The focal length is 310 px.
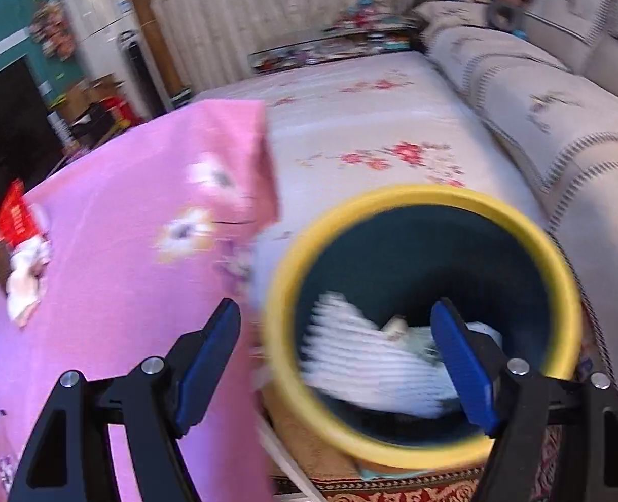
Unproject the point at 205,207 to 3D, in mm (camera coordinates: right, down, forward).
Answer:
(-91, -36, 259)

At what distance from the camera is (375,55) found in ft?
6.284

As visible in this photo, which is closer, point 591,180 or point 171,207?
point 171,207

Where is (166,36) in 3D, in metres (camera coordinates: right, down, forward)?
(-1.365, -1.908, 2.134)

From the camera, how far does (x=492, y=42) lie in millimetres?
1019

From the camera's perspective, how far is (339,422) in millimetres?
172

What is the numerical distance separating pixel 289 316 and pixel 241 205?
132 millimetres

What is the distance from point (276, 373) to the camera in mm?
197

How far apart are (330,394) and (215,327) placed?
145mm

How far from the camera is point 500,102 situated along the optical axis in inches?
33.47

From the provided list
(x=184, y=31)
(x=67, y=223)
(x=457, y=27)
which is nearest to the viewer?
(x=67, y=223)

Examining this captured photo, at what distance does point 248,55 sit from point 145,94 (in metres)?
0.978

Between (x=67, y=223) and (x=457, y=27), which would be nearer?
(x=67, y=223)

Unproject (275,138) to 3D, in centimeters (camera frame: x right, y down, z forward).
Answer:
(-16.1, -51.9, 137.6)

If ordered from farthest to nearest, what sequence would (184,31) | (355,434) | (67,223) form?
(184,31)
(67,223)
(355,434)

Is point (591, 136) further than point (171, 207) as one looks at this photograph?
Yes

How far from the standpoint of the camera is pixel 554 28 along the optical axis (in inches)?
34.84

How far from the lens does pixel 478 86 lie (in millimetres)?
992

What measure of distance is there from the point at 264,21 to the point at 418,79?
159.7cm

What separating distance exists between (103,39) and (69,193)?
2421 millimetres

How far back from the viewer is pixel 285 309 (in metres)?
0.233

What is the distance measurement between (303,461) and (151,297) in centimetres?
72.6

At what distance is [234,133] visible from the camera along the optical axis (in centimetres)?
36.8
